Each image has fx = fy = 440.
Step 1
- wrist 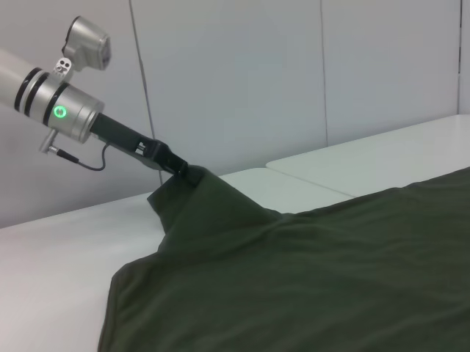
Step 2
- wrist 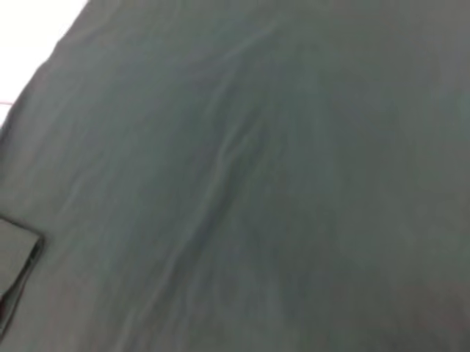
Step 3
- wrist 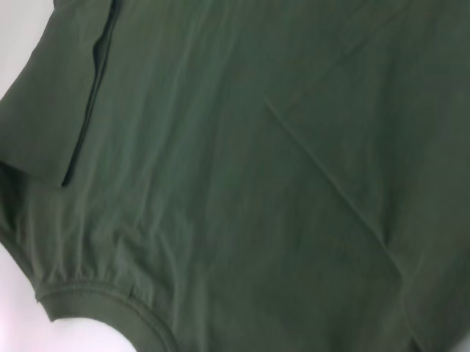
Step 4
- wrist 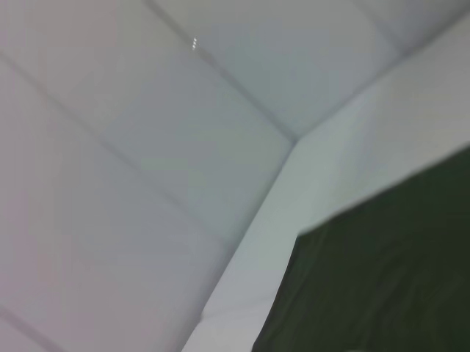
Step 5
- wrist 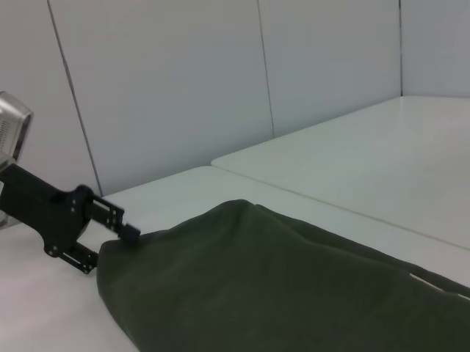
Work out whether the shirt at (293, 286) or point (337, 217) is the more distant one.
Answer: point (337, 217)
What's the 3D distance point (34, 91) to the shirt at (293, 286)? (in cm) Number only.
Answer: 53.3
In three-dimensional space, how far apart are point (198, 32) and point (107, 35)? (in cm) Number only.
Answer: 16.6
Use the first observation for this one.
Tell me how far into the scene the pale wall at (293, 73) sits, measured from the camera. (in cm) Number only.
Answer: 90.9
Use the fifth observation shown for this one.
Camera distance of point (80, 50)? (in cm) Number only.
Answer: 72.9
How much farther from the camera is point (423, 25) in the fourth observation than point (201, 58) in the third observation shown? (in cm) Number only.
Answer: 59.2
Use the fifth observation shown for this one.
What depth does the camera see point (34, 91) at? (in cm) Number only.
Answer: 70.9
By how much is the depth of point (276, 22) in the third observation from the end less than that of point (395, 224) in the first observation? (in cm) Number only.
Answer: 24.7
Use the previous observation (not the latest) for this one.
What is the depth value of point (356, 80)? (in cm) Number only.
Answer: 106.9
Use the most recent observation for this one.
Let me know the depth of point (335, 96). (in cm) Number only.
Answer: 102.2
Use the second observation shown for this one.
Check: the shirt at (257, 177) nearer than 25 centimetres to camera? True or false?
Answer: false
